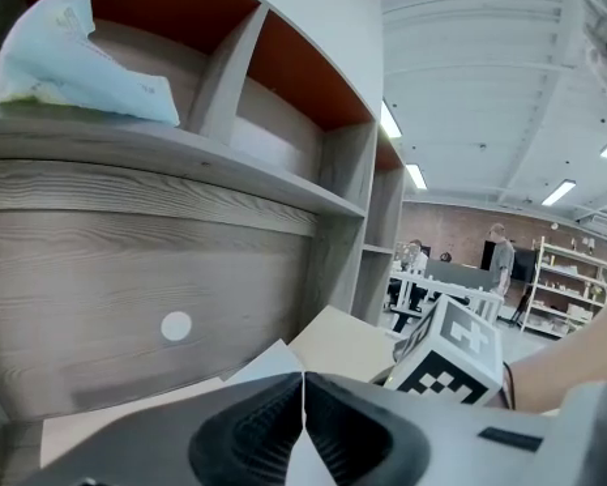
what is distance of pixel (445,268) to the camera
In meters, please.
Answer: Looks like 2.061 meters.
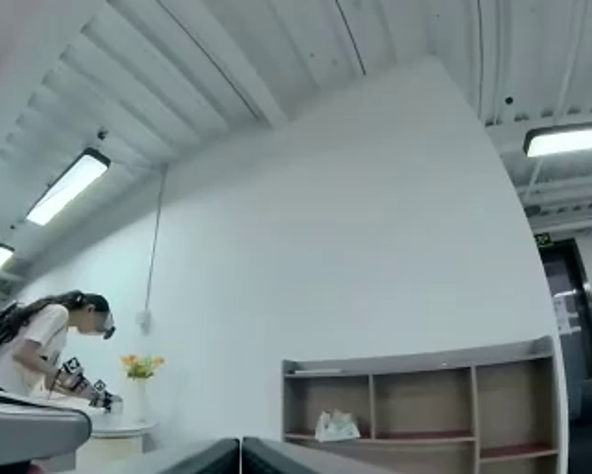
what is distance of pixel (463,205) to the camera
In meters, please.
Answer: Looks like 1.044 meters.
